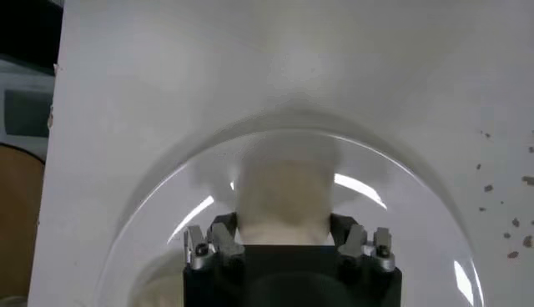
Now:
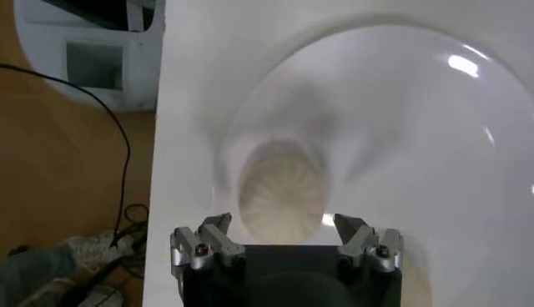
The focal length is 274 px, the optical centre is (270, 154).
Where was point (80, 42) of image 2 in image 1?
[20, 88]
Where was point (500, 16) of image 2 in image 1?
[410, 110]
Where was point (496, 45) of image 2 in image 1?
[409, 139]
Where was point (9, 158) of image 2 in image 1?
out of view
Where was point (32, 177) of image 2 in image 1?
out of view
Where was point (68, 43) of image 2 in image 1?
[6, 90]
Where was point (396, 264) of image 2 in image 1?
on the gripper
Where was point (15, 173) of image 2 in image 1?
out of view
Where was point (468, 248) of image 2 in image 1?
out of view
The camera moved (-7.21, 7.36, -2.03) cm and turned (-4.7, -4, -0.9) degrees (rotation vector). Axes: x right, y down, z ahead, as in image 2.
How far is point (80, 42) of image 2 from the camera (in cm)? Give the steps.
In image 1: (20, 88)
Lens distortion: small
Corrected for the turn = (20, 88) rotated by (4.7, 4, 0.9) degrees = (49, 65)
Disparity in x = 49 - 80 = -31 px
Pixels from centre = 49 - 270 = -221 px
Depth = (focal length * move right - pixels from centre * move ahead) / disparity = (274 * (-7.21) - (-221) * (-2.03)) / (-31) = (-1975.54 - 448.63) / (-31) = -2424.17 / (-31) = 78.2 cm
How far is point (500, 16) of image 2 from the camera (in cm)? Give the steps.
In image 1: (410, 110)
Lens distortion: small
Corrected for the turn = (410, 110) rotated by (4.7, 4, 0.9) degrees = (439, 87)
Disparity in y = 87 - 16 = 71 px
Pixels from centre = 87 - 154 = -67 px
Depth = (focal length * move down - pixels from centre * move ahead) / disparity = (274 * 7.36 - (-67) * (-2.03)) / 71 = (2016.64 - 136.01) / 71 = 1880.63 / 71 = 26.5 cm
